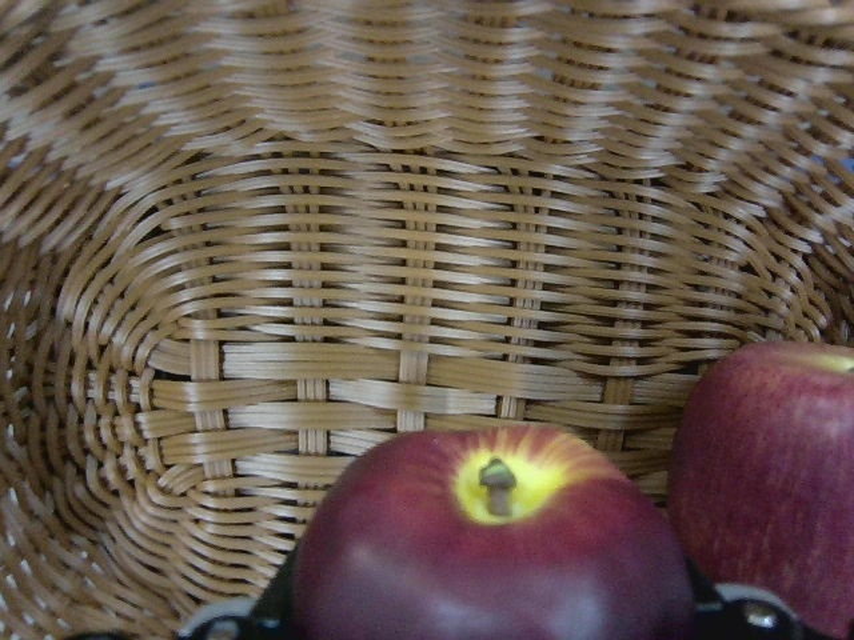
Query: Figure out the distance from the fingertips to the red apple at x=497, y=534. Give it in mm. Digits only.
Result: 53
